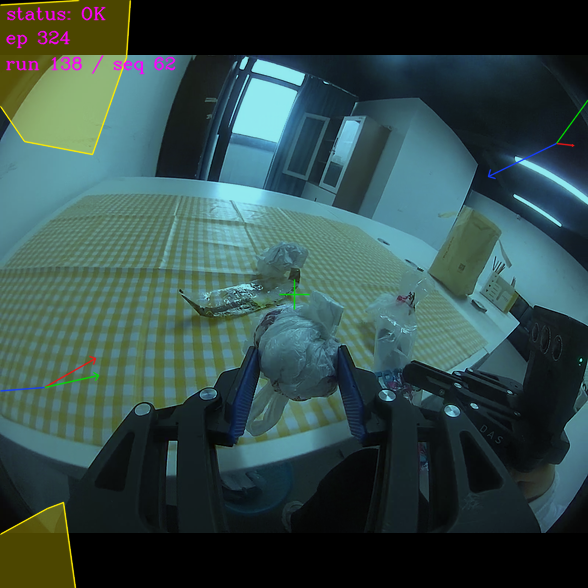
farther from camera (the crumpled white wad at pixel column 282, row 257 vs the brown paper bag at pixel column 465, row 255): the brown paper bag
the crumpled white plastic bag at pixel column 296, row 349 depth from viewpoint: 4.2 inches
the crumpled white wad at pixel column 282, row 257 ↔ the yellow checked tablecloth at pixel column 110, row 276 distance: 10.6 inches
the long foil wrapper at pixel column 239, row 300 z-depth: 12.0 inches
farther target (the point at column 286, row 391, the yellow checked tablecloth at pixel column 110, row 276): the yellow checked tablecloth at pixel column 110, row 276
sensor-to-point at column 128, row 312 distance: 8.5 inches
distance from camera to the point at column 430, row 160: 80.2 inches
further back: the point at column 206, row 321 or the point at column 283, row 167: the point at column 283, row 167
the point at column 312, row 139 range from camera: 103.7 inches
